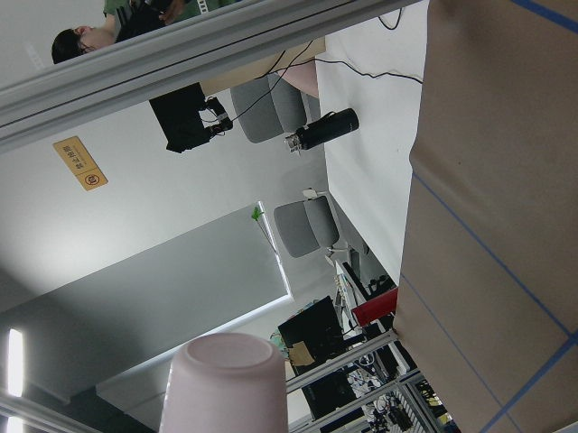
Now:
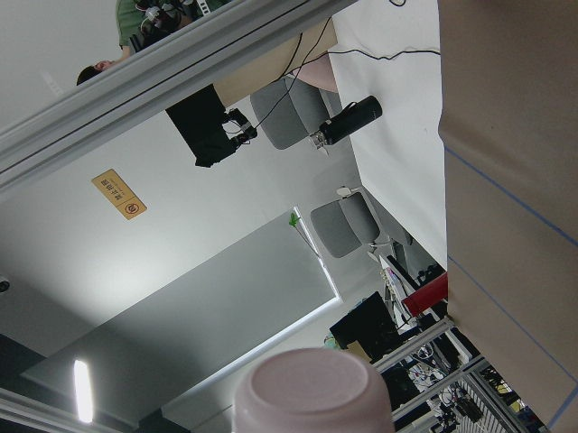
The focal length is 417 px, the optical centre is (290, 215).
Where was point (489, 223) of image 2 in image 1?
[443, 249]
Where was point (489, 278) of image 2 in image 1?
[436, 300]
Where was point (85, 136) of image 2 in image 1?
[63, 115]
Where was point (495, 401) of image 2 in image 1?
[425, 413]
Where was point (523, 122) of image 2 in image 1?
[487, 163]
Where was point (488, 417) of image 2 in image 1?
[416, 427]
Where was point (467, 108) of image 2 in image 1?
[439, 140]
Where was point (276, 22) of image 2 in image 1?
[272, 32]
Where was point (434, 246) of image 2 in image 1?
[389, 261]
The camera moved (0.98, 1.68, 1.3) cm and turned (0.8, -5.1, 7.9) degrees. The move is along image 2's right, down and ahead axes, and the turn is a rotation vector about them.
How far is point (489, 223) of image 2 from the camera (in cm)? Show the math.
Match in image 1: (443, 249)
Lens distortion: small
Corrected for the turn = (443, 249) rotated by (-0.8, 5.1, -7.9) degrees = (491, 231)
Shift in y = 231 - 223 = 8 px, too small to triangulate
Depth by eye: about 81.8 cm
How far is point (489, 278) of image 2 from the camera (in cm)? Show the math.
Match in image 1: (436, 300)
Lens distortion: small
Corrected for the turn = (436, 300) rotated by (-0.8, 5.1, -7.9) degrees = (491, 285)
Shift in y = 285 - 278 = 7 px, too small to triangulate
Depth by eye: about 95.0 cm
